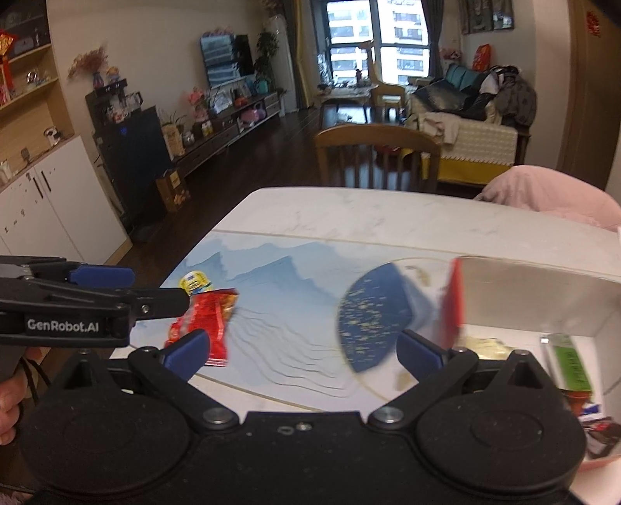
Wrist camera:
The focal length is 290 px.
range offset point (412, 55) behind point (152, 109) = 1.60 m
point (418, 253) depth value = 0.45 m
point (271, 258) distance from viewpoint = 0.48 m
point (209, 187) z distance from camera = 2.50 m
